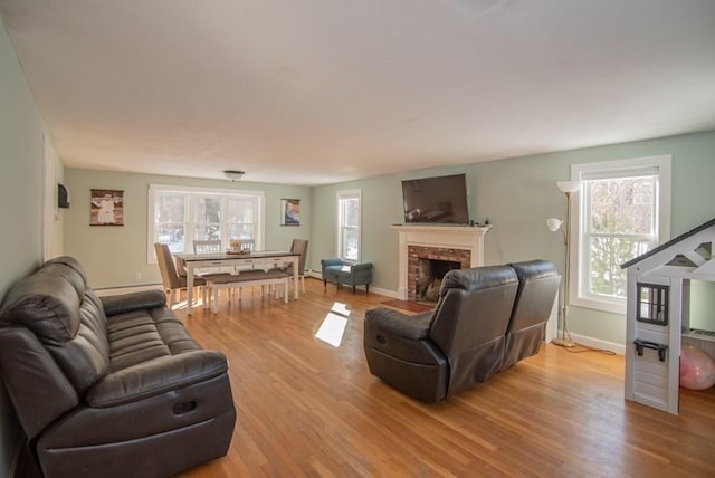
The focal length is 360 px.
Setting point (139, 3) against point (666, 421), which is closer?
point (139, 3)

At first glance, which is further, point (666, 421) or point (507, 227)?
point (507, 227)

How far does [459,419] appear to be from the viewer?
8.23 feet

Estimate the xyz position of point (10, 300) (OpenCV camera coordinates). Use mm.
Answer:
(-1555, 278, 1612)

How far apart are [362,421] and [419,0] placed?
2.46 m

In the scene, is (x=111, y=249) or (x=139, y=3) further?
(x=111, y=249)

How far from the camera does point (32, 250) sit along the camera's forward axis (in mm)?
2695

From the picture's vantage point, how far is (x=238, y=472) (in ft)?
6.39

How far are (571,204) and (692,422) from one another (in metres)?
2.38

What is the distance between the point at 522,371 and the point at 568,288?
145cm

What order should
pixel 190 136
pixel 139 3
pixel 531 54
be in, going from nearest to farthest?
pixel 139 3 → pixel 531 54 → pixel 190 136

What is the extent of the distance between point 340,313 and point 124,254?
4.31m

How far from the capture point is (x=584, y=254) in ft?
13.7

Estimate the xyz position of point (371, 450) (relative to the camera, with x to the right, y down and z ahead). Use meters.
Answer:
(0.08, 1.27, 2.15)

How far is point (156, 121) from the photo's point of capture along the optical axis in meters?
3.26

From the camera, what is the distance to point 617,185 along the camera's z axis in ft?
12.9

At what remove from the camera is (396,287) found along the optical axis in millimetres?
6520

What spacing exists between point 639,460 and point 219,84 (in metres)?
3.46

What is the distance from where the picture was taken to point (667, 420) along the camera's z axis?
2.53 metres

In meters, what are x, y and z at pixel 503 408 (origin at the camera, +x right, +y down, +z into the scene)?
(1.08, 1.25, 2.67)

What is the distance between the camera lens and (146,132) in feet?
12.0

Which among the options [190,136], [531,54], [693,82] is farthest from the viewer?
[190,136]

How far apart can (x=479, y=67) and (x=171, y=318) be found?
3086 mm
